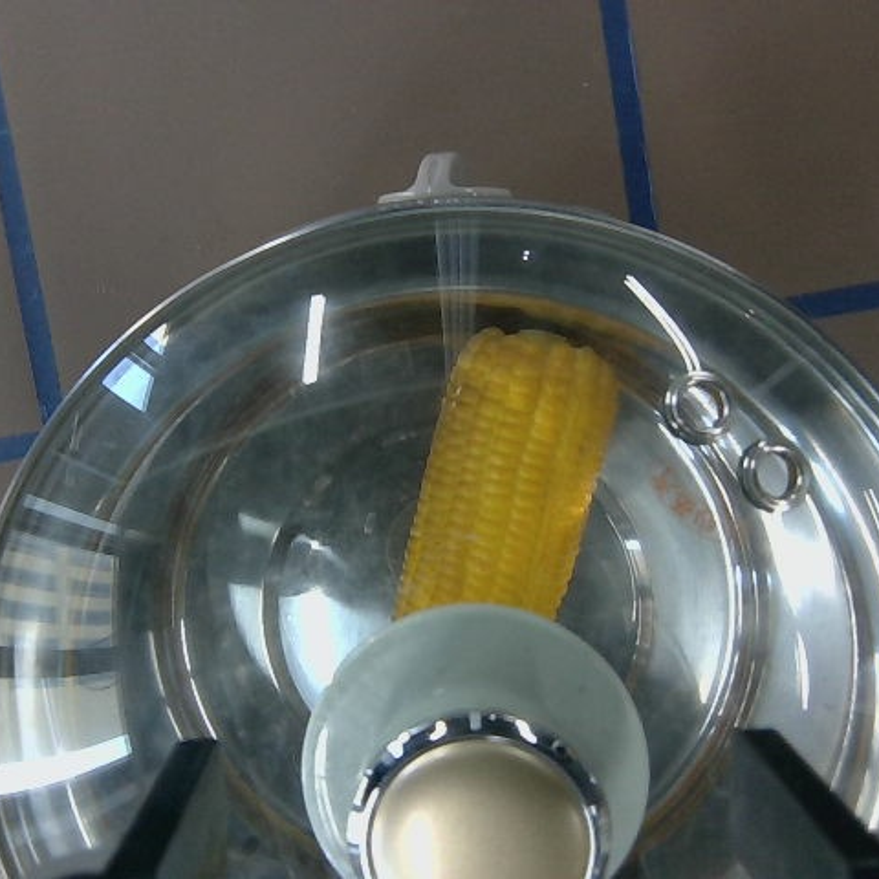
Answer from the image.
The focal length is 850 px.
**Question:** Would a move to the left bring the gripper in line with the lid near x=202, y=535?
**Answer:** Yes.

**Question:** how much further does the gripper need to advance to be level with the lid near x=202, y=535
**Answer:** About 10 cm.

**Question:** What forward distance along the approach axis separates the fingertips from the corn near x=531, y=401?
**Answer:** About 8 cm.

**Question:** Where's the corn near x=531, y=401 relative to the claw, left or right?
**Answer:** Right.

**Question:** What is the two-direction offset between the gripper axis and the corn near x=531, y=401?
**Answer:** 2 cm to the right, 6 cm up.

